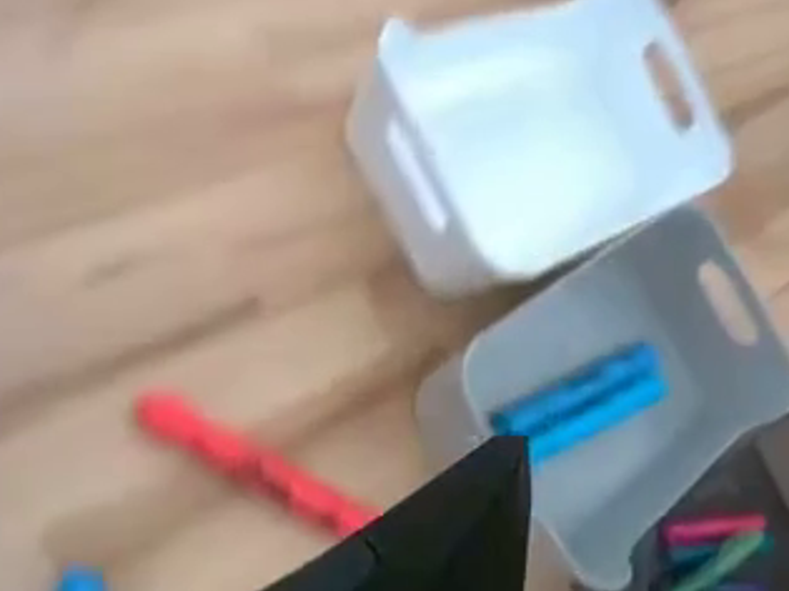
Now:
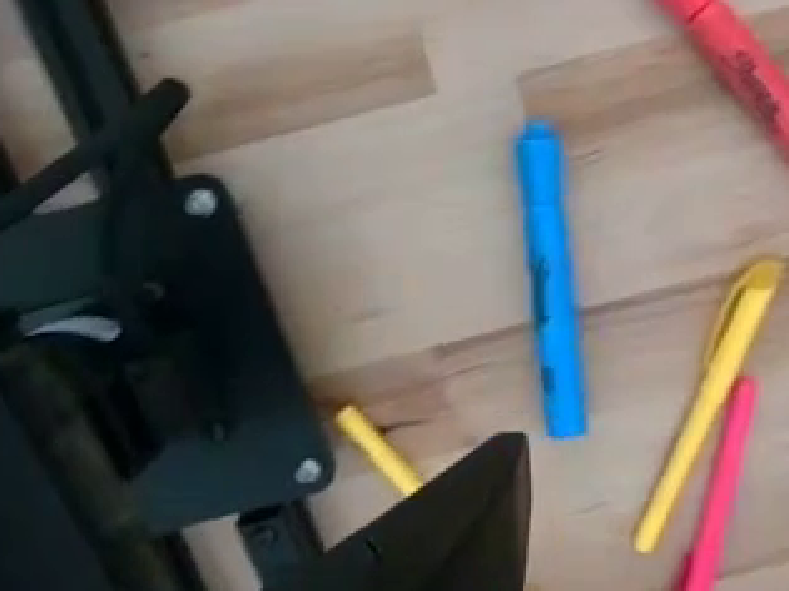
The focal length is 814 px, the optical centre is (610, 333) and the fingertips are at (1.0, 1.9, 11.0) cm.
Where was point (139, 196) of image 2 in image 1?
out of view
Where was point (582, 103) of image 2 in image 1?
[113, 540]
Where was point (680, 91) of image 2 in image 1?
[202, 501]
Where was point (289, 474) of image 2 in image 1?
out of view
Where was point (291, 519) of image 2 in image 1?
out of view
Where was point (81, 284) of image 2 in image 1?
out of view
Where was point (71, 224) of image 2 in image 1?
out of view
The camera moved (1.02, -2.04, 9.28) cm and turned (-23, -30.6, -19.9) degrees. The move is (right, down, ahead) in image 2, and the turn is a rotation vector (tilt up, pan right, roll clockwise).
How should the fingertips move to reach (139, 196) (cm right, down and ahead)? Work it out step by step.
Same point in image 1: out of view, so can't triangulate
Depth by eye ≈ 27.4 cm
Right of the camera ≈ -16.1 cm
Down from the camera ≈ -4.7 cm
From the fingertips = (right, down, depth) - fingertips = (-16.1, -4.7, 27.4) - (1.0, 1.9, 11.0) = (-17.1, -6.6, 16.4) cm
Is that point where the fingertips would close? no
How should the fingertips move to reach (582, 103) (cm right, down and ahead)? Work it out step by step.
Same point in image 1: (113, 540)
Lens distortion: small, but the parallax is too slight for a reliable depth
Depth by eye ≈ 30.1 cm
Right of the camera = (x - centre x) * depth / focal length = (582 - 610) * 30.1 / 814 = -1.0 cm
Down from the camera = (y - centre y) * depth / focal length = (103 - 333) * 30.1 / 814 = -8.5 cm
From the fingertips = (right, down, depth) - fingertips = (-1.0, -8.5, 30.1) - (1.0, 1.9, 11.0) = (-2.0, -10.4, 19.1) cm
Is that point where the fingertips would close? no
